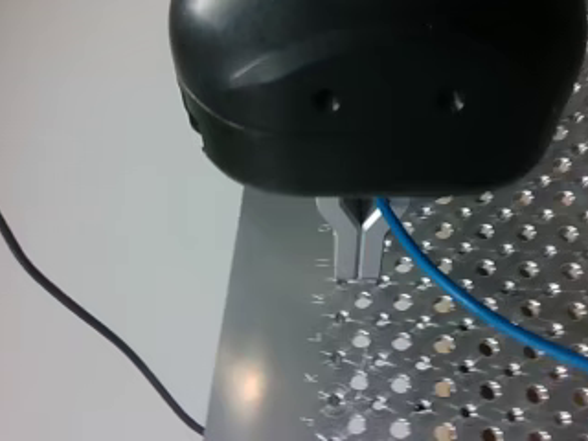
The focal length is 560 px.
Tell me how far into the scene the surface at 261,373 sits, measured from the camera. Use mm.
274

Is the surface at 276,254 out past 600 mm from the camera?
no

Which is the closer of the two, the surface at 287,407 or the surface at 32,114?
surface at 287,407

